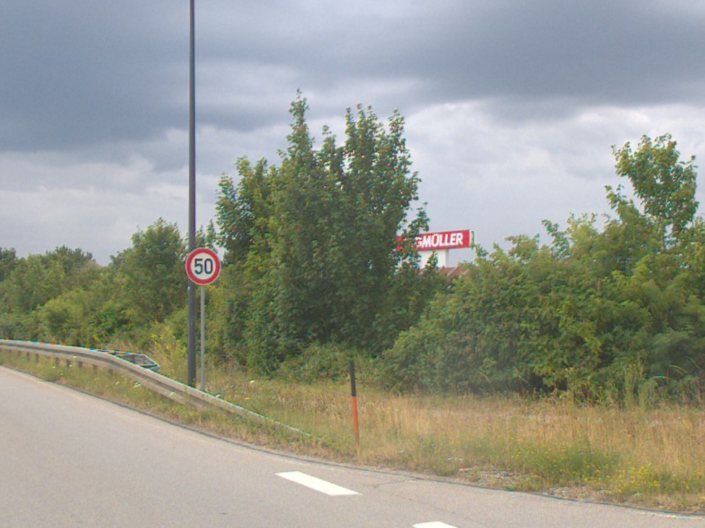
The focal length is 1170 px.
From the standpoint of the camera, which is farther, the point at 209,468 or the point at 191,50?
the point at 191,50

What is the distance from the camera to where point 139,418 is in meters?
17.4

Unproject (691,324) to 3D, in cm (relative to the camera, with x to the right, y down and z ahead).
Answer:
(555, 96, 1915)

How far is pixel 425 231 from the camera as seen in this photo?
26.4 m

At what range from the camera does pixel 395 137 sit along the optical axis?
87.4 ft

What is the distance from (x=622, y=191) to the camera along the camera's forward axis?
20900mm

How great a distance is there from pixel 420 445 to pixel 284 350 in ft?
53.0

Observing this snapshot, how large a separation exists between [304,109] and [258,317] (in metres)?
5.00

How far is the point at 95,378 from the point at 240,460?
13877 mm

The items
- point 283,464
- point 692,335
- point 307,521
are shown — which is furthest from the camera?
point 692,335

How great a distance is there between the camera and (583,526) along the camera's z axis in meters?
8.13

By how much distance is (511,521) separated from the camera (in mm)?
8389

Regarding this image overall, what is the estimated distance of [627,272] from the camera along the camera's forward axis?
66.2 feet

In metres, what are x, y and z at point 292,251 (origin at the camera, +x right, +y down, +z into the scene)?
(-1.38, -0.27, 26.70)

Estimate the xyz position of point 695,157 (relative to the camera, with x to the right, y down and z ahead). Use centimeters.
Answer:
(602, -179, 2063)

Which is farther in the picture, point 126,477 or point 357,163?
point 357,163

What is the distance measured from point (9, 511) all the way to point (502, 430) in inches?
217

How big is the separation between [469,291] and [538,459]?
10.3 meters

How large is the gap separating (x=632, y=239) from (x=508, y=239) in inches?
83.8

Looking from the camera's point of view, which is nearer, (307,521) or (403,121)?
(307,521)

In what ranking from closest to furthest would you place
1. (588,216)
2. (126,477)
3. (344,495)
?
(344,495) → (126,477) → (588,216)

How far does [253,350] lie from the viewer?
95.0ft

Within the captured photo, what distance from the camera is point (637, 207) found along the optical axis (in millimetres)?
21305
